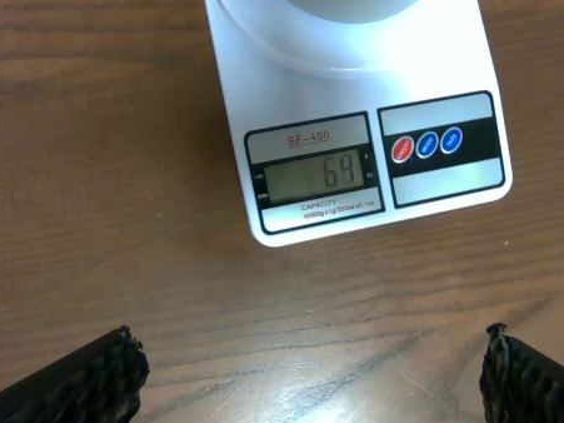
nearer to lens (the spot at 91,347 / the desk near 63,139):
The spot at 91,347
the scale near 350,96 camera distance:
21.6 cm
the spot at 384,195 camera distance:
21.8 cm
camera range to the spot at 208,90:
23.7 cm
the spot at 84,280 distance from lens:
22.6 cm
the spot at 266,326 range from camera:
22.6 cm
